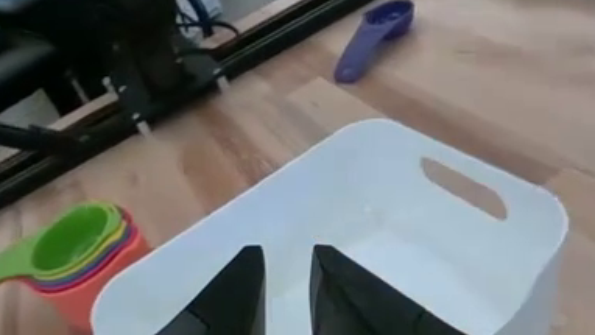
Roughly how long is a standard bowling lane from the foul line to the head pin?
About 60 feet (18 metres)

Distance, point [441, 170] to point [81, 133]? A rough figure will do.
45 centimeters

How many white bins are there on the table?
Just one

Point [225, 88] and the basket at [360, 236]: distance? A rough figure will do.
32 centimeters

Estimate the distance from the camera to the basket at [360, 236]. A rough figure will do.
33 centimeters

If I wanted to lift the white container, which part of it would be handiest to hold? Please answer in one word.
Handle

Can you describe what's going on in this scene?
A white plastic bin with a handle cutout sits on a wooden surface, with the dark fingers of a gripper in front of it. A stack of colourful nested cups is on the left, and a purple scoop-like object lies beyond the bin. Dark equipment and cables are visible at the upper left.

